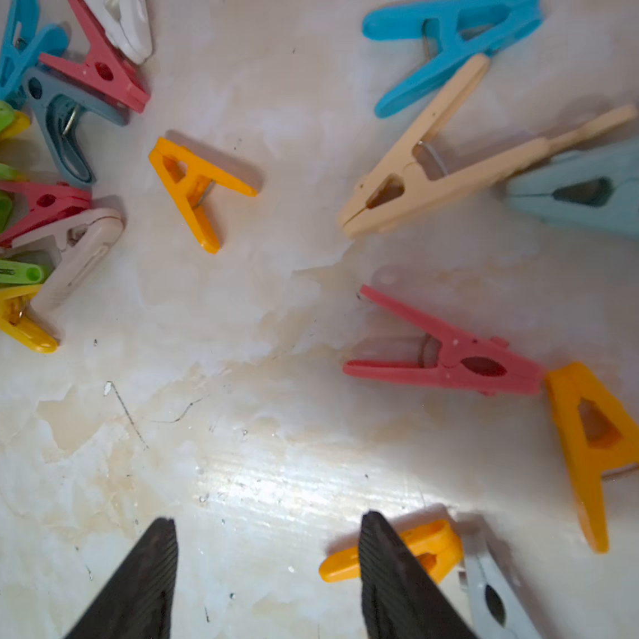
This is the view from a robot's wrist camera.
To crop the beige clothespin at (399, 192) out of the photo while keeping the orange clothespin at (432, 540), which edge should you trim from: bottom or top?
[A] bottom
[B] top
B
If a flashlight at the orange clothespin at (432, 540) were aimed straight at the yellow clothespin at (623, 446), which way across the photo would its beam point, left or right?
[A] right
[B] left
A
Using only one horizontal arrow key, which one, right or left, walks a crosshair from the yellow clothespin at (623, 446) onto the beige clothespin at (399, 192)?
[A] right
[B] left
B
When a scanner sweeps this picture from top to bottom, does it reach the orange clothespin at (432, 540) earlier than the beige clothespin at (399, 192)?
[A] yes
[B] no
B
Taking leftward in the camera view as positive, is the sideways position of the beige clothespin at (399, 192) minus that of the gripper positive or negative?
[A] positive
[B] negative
B
